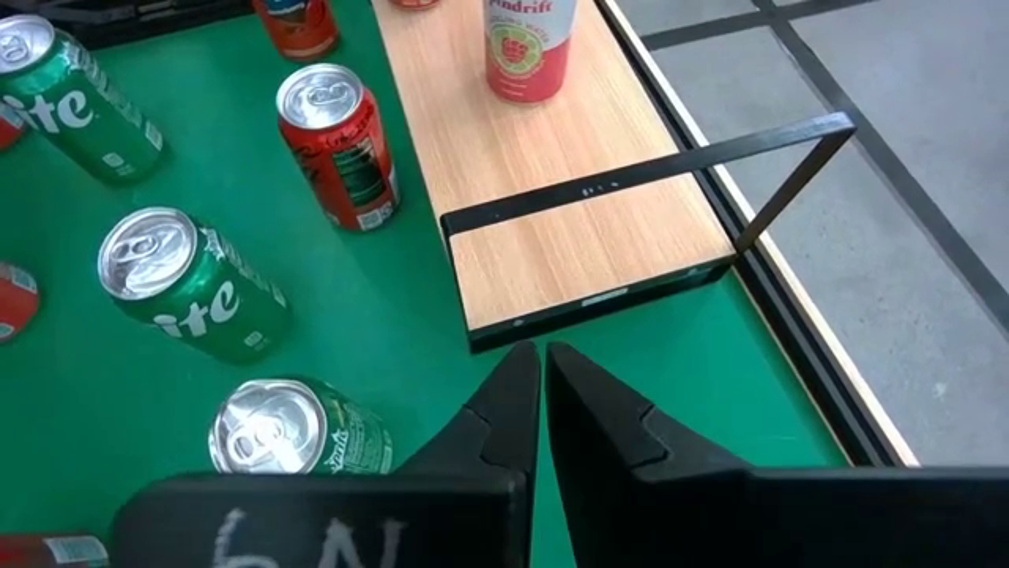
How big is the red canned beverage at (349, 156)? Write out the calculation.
True size ≈ 12.2 cm
Edge pixels: (302, 70), (385, 220)
Apparent size = sqrt((385 - 302)^2 + (220 - 70)^2) = 171 px
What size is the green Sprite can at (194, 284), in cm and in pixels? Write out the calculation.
True size ≈ 12.9 cm
Edge pixels: (105, 237), (286, 334)
Apparent size = sqrt((286 - 105)^2 + (334 - 237)^2) = 205 px
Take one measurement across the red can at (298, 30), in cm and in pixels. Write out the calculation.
True size ≈ 6.3 cm
Edge pixels: (267, 30), (338, 30)
Apparent size = 338 - 267 = 71 px
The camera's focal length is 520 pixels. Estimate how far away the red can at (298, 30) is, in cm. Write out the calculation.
Depth = focal length * true size / apparent size = 520 * 6.3 / 71 = 46.1 cm
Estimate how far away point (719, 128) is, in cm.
148.8
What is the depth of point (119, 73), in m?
0.50
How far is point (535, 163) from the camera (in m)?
0.39
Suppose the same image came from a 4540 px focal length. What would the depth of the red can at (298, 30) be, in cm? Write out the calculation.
Depth = focal length * true size / apparent size = 4540 * 6.3 / 71 = 402.8 cm
